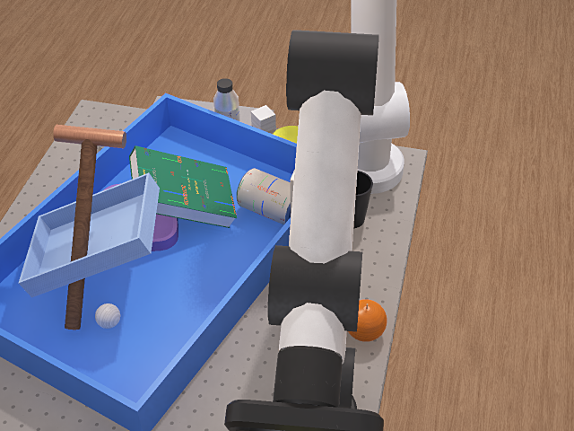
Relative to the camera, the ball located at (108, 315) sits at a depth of 1.34 metres.
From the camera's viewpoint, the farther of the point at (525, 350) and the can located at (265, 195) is the point at (525, 350).
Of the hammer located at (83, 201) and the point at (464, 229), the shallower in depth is the hammer located at (83, 201).
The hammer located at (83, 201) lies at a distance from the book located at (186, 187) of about 0.21 metres.
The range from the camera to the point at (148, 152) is 1.49 metres.
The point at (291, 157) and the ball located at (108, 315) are 0.47 metres apart.
